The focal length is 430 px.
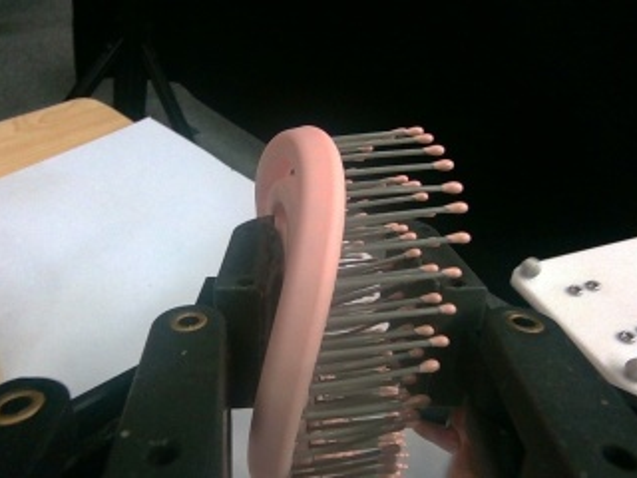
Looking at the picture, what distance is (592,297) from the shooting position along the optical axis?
0.161 meters

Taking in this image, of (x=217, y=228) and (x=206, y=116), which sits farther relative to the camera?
(x=206, y=116)

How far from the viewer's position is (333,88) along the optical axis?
3.463 feet

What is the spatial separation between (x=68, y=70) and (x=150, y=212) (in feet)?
5.130

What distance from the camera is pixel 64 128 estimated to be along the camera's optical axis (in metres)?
0.465

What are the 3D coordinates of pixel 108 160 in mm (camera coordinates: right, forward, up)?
(-216, 427, 81)

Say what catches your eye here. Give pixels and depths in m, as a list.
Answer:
- grey three-cornered plate (634, 299): 0.159 m

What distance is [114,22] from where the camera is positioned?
1252 mm

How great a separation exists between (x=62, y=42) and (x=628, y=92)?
192.7cm

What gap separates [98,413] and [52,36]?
214.9cm

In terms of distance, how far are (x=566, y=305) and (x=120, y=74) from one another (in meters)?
1.510

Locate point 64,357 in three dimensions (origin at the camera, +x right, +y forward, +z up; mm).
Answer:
(-172, 279, -80)

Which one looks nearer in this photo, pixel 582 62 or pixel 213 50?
pixel 582 62

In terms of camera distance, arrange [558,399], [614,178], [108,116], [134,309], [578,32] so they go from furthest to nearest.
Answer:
[614,178], [578,32], [108,116], [134,309], [558,399]

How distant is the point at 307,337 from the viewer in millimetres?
64

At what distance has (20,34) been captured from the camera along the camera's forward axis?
5.385ft

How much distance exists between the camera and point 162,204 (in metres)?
0.411

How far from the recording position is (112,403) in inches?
2.45
